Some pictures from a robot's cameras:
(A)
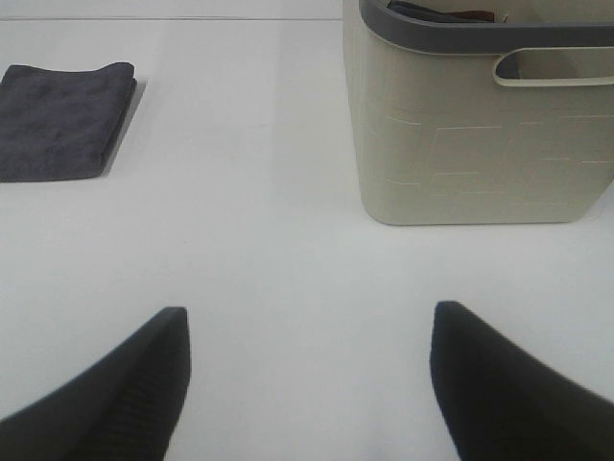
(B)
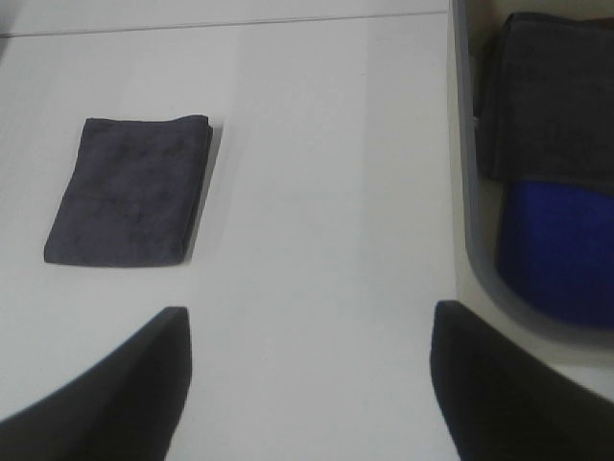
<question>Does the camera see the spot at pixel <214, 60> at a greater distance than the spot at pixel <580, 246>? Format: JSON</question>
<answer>{"value": true}</answer>
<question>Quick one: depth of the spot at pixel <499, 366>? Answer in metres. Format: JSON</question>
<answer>{"value_m": 0.086}</answer>
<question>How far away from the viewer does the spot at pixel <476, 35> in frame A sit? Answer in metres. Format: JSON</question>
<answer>{"value_m": 0.282}</answer>
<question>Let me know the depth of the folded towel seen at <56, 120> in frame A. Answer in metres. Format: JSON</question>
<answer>{"value_m": 0.527}</answer>
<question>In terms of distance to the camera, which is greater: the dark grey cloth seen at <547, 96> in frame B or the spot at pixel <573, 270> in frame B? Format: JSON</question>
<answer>{"value": "dark grey cloth seen at <547, 96> in frame B"}</answer>
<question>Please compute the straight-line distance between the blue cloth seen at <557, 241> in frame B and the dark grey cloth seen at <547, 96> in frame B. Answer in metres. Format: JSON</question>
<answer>{"value_m": 0.145}</answer>
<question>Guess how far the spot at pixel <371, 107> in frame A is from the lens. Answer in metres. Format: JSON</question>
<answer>{"value_m": 0.363}</answer>
